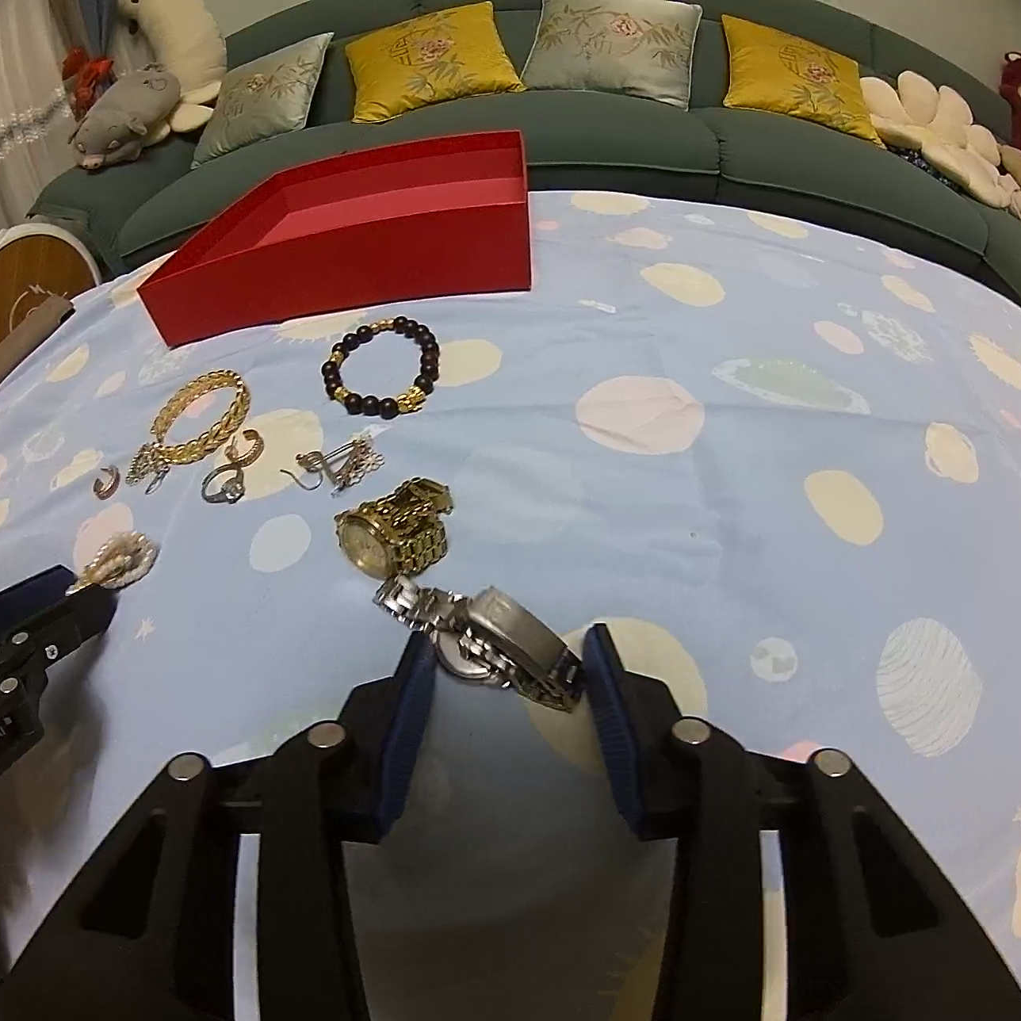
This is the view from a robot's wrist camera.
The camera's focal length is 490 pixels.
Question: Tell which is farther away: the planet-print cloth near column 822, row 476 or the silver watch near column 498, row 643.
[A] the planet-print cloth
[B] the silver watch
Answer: A

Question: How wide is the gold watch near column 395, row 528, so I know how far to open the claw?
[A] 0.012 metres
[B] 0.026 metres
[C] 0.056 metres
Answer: B

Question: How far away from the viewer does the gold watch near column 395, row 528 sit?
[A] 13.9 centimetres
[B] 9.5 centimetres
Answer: A

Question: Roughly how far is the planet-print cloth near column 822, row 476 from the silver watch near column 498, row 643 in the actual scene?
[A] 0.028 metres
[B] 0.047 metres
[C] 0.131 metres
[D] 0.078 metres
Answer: C

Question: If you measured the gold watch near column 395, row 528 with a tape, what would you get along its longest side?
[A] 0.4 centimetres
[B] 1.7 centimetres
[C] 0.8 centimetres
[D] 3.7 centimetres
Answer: D

